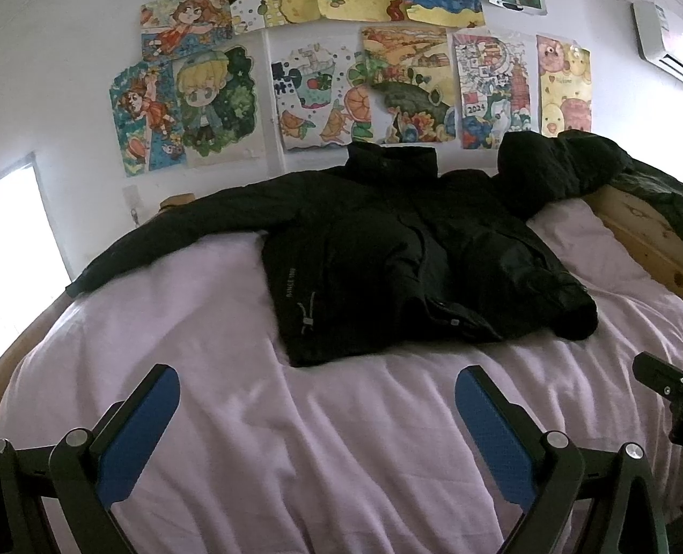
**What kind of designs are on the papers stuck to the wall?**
Colourful cartoon-style illustrations

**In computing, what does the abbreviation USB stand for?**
Universal Serial Bus

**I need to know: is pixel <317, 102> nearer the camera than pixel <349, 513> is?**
No.

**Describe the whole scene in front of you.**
A black jacket is spread out on a bed covered with a pale pinkish sheet, with my gripper fingers in the foreground. Colourful cartoon-style pictures are stuck on the white wall behind it. There is a bright window on the left and a white air conditioner at the upper right.

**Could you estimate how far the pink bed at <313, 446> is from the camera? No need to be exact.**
0.16 m.

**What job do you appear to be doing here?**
I seem to be handling or folding a jacket laid out on a bed.

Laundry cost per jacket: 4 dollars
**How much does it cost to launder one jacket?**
It costs 4 dollars to launder one jacket.

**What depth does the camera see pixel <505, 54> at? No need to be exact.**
0.74 m.

